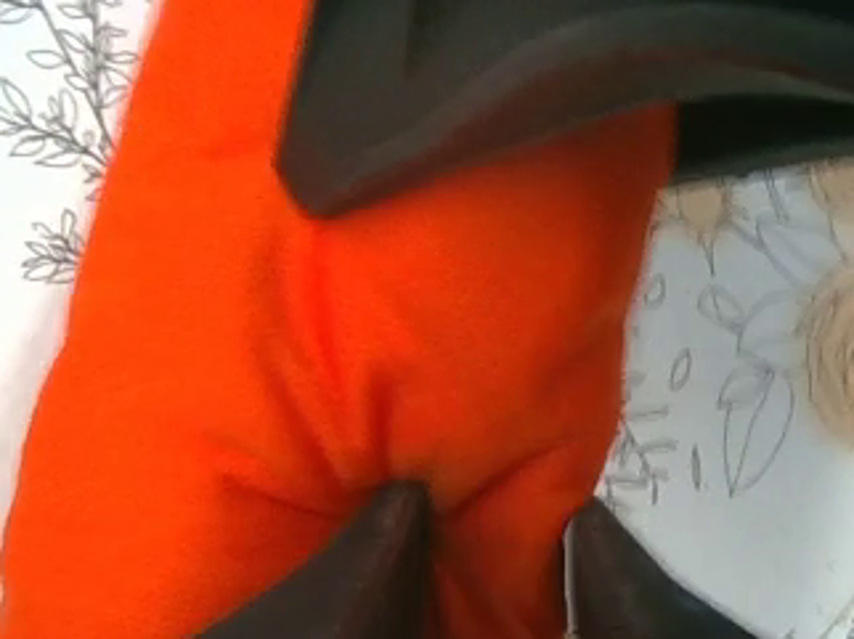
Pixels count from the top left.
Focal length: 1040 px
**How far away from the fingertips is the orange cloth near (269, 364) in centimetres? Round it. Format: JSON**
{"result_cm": 4}

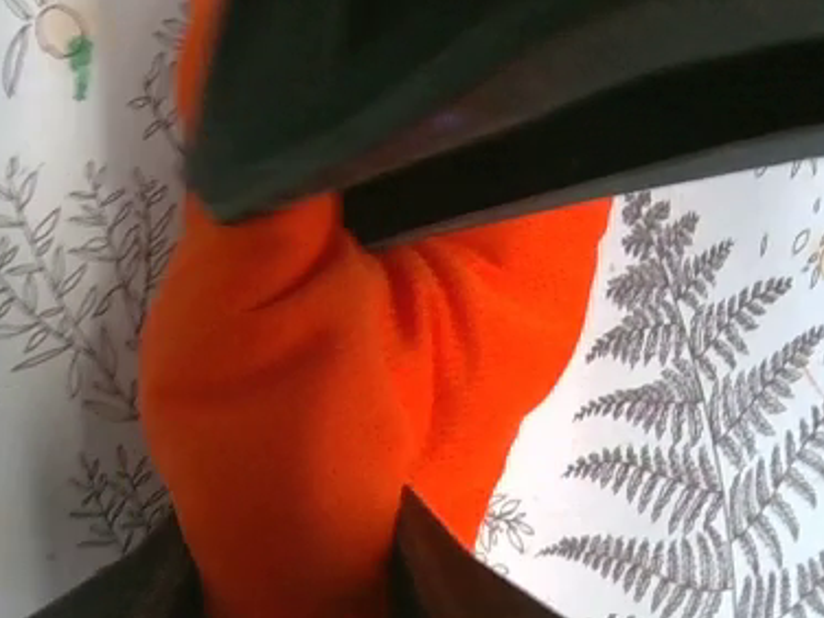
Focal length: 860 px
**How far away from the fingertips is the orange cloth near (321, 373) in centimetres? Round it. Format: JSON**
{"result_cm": 4}

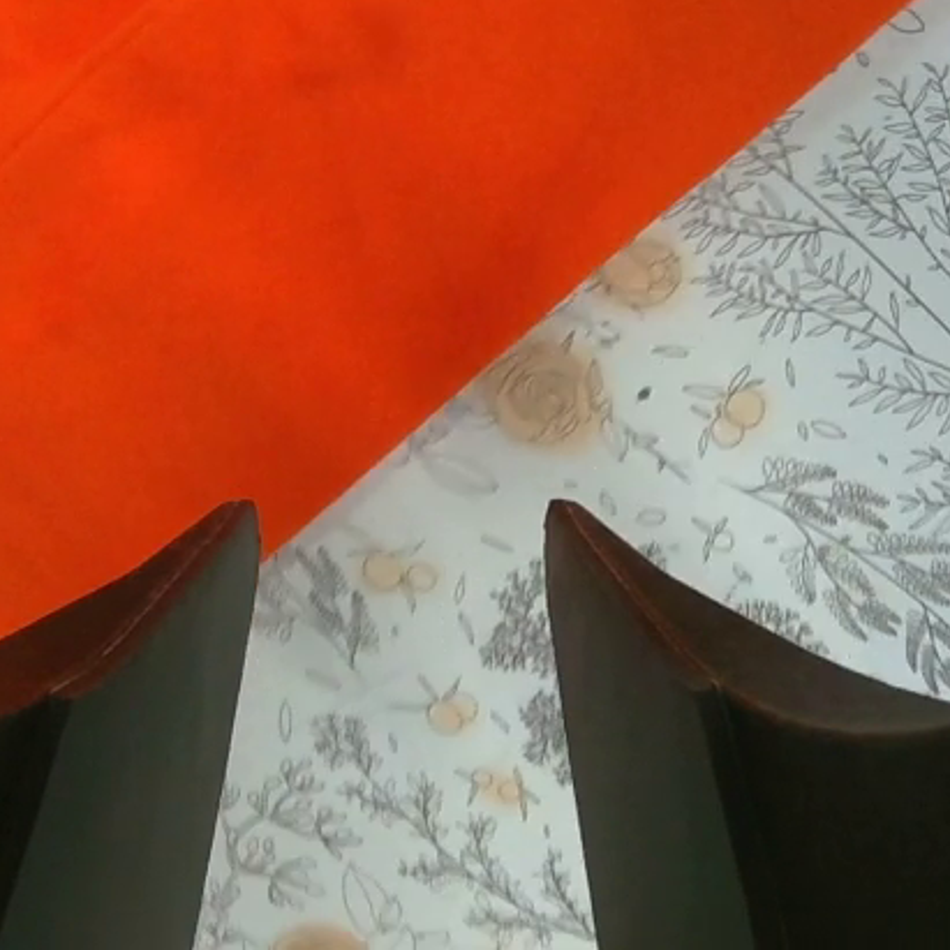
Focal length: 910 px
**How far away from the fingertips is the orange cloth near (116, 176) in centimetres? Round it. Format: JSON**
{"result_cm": 13}

